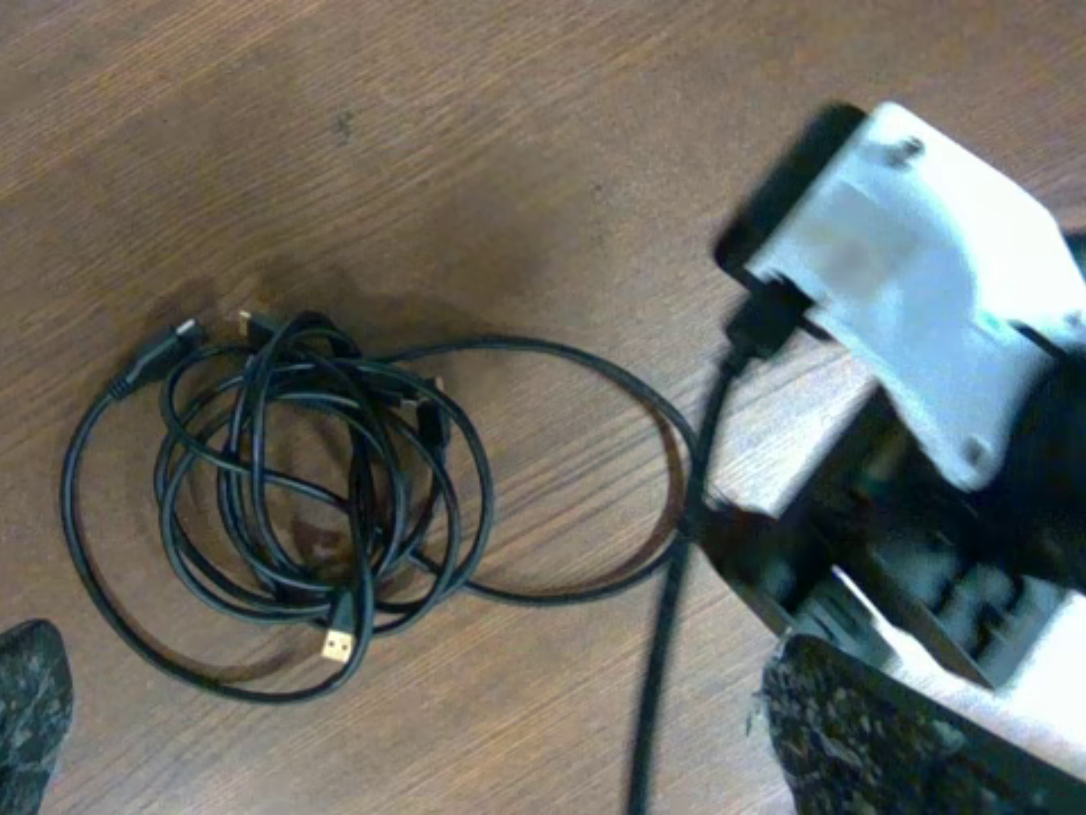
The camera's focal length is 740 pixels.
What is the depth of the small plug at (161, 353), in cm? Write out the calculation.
Actual size ≈ 4.9 cm
Edges: (114, 395), (196, 323)
Size in the image = sqrt((196 - 114)^2 + (395 - 323)^2) = 109 px
Depth = focal length * actual size / size in the image = 740 * 4.9 / 109 = 33.3 cm
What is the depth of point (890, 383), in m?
0.153
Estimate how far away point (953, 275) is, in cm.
14.8
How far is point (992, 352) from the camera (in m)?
0.151
